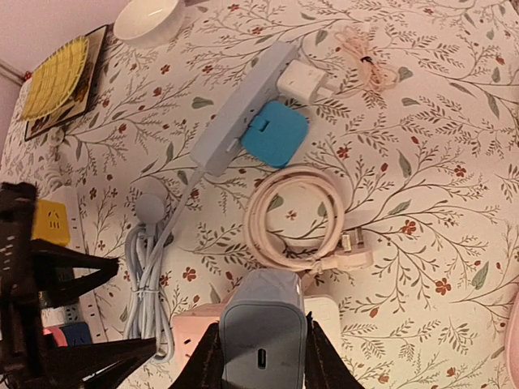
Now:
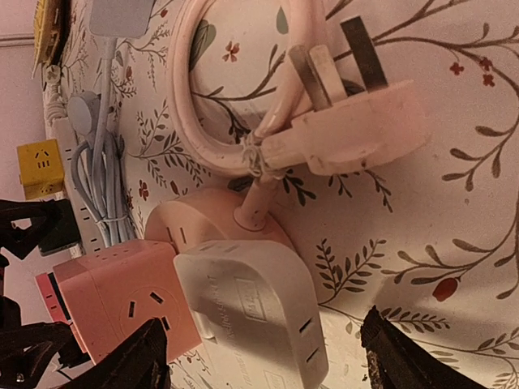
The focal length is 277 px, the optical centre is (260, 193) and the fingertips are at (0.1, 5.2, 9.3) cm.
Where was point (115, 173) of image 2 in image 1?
[159, 257]
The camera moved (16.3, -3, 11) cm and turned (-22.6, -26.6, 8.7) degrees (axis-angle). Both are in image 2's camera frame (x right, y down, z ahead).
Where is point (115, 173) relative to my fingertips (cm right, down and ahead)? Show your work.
Match in image 1: (159, 257)
Lens distortion: large, but it mostly cancels out here
With the camera's turn undone = (159, 257) rotated by (22.6, 26.6, -8.7) degrees = (295, 148)
Parallax in x = 295 - 115 = 180 px
Pixels from centre = 295 - 260 = 35 px
Depth = (focal length * move right - pixels from centre * move ahead) / parallax = (277 * 16.3 - 35 * 11) / 180 = (4515.1 - 385) / 180 = 4130.1 / 180 = 22.9 cm
Right of the camera ≈ -13.2 cm
Down from the camera ≈ -1.8 cm
From the fingertips = (right, down, depth) - fingertips = (-13.2, -1.8, 22.9) - (0.1, 5.2, 9.3) = (-13.3, -7.0, 13.6) cm
Between the fingers? no
